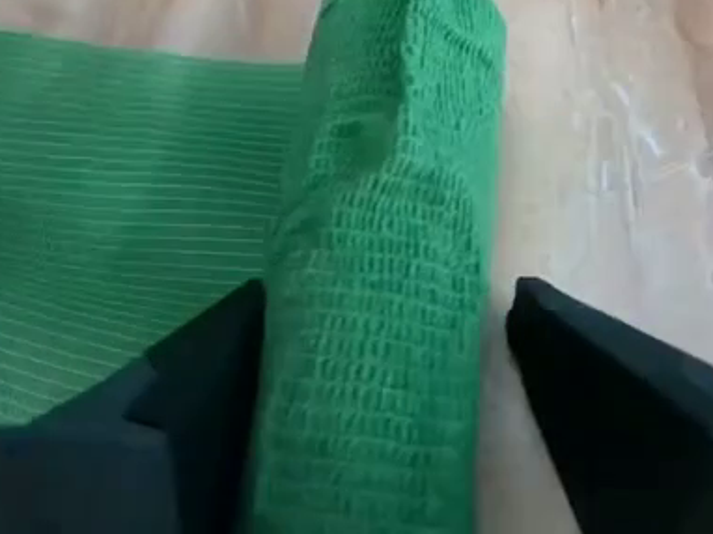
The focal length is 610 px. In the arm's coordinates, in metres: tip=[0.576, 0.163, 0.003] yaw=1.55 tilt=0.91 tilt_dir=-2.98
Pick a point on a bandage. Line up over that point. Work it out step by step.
Bandage: at (376, 217)
Spot straight below the gripper: (399, 303)
Error right in the picture ≈ 0.000 m
Error up in the picture ≈ 0.005 m
Picture right, in the arm's axes = (cos(yaw), sin(yaw)) = (cos(1.55), sin(1.55)) = (0.021, 1.000)
Picture up, in the arm's axes = (-sin(yaw), cos(yaw)) = (-1.000, 0.021)
Move = error right × picture right + error up × picture up = 0.000 × (0.021, 1.000) + 0.005 × (-1.000, 0.021) = (-0.005, 0.000) m
Goal = tip + move = (0.576, 0.163) + (-0.005, 0.000) = (0.571, 0.163) m
Length of the move = √((-0.005)² + 0.000²) = 0.005 m
Lined up already (within 0.02 m)? 0.005 < 0.02, so yes
